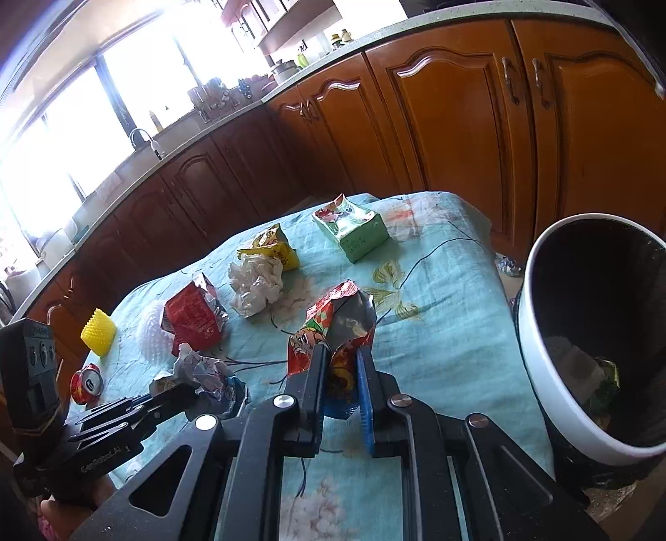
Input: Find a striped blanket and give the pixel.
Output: striped blanket not visible
Input: Do you see a glossy foil packet anywhere?
Output: yes
Input: With pixel (483,95) as zero, what's the depth of pixel (322,177)? Answer in mm. Digits only.
Output: 886
